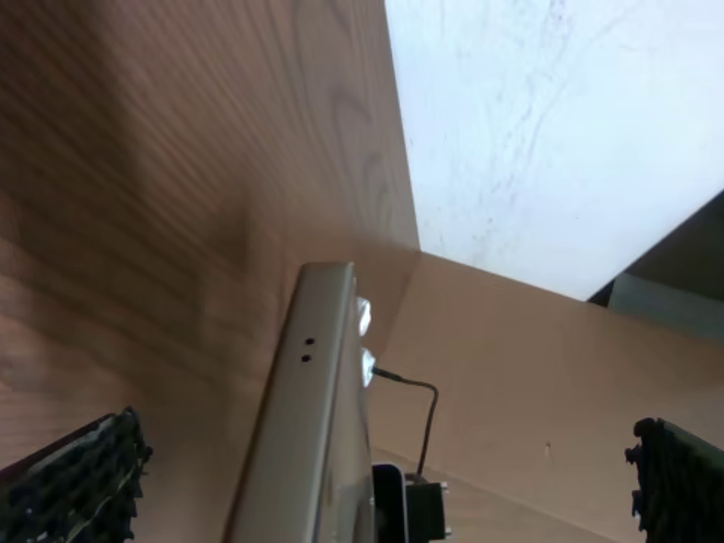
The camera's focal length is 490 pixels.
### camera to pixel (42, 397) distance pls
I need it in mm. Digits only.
214

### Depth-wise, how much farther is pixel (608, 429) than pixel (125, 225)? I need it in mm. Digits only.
647

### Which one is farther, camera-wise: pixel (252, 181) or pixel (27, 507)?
pixel (252, 181)

